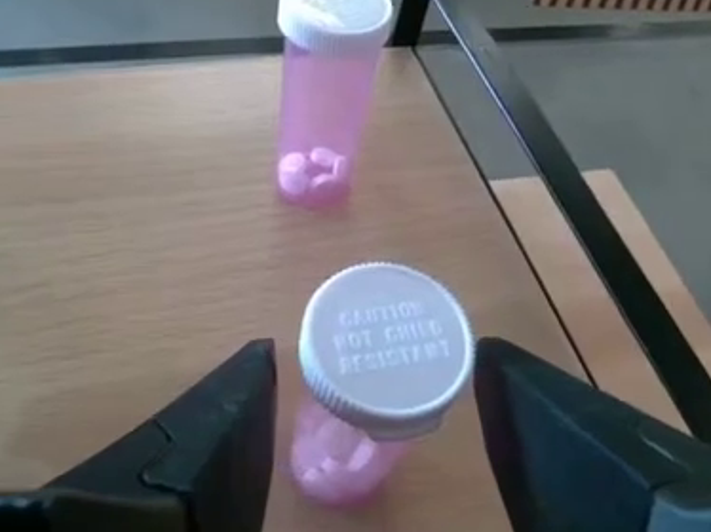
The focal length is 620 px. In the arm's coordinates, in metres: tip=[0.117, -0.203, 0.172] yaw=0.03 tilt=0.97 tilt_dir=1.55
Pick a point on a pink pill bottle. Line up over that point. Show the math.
Pink pill bottle: pixel (373, 377)
Spot straight below the gripper: (387, 361)
Error right in the picture: about -0.005 m
Error up in the picture: about -0.010 m
Picture right, in the arm's axes = (cos(yaw), sin(yaw)) = (cos(0.03), sin(0.03)) = (1.000, 0.030)
Picture up, in the arm's axes = (-sin(yaw), cos(yaw)) = (-0.030, 1.000)
Move = error right * picture right + error up * picture up = -0.005 * (1.000, 0.030) + (-0.010) * (-0.030, 1.000) = (-0.005, -0.010) m
New position = tip + move = (0.117, -0.203) + (-0.005, -0.010) = (0.112, -0.213) m
Distance to move = sqrt((-0.005)^2 + (-0.010)^2) = 0.011 m
Already lined up (within 0.02 m)? 0.011 < 0.02, so yes
